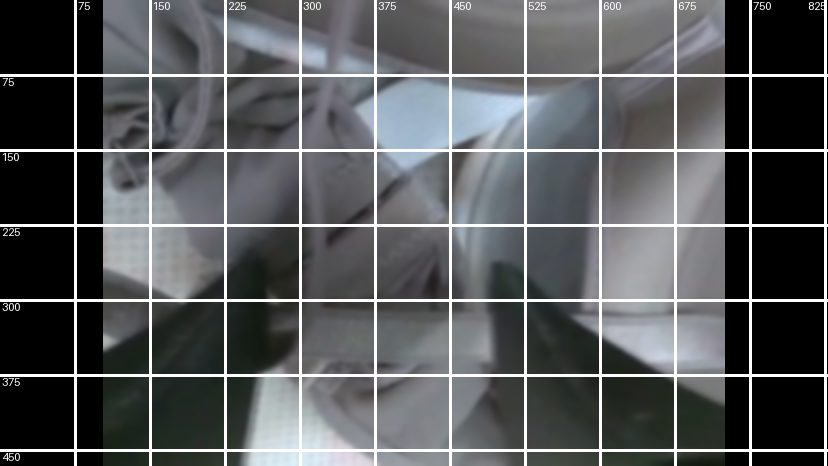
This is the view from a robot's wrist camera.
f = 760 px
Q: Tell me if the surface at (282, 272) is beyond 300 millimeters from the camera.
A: No
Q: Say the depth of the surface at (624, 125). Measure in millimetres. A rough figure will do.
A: 172
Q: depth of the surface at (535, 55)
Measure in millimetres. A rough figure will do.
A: 157
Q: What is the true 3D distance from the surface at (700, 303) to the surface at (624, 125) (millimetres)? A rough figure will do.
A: 47
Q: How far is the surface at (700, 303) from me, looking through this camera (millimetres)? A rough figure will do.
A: 181
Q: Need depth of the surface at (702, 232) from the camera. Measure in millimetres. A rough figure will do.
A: 174
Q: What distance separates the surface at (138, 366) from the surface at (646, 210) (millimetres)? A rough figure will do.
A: 111
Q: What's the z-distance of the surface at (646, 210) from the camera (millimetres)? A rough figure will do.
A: 163
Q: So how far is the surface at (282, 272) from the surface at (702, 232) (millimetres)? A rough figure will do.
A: 95
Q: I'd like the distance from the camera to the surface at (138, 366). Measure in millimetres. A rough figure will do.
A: 93
